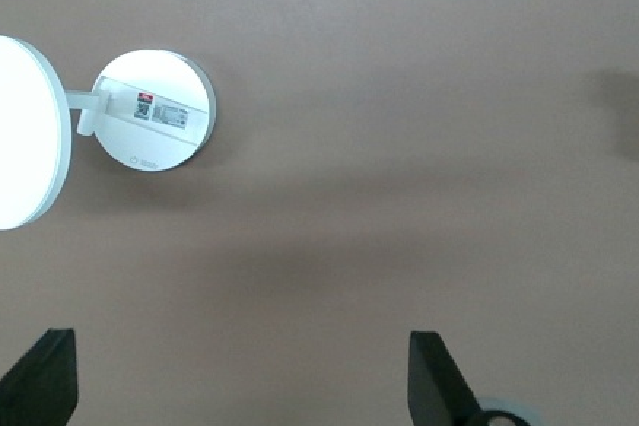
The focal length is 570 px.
tool-frame planar end effector move to the white round-based stand seen at (2, 117): Left by 15.4 cm and up by 5.5 cm.
fingertip plane to the white round-based stand seen at (2, 117): 17.3 cm.
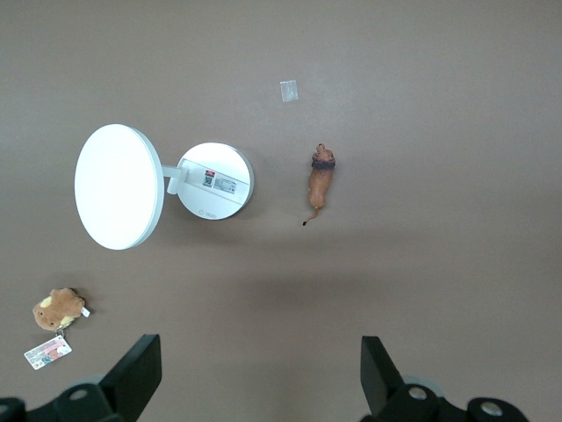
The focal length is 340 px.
tool-frame planar end effector move to the white round-based stand seen at (119, 175): Left by 14.0 cm and up by 8.5 cm.
fingertip plane to the white round-based stand seen at (119, 175): 15.4 cm.
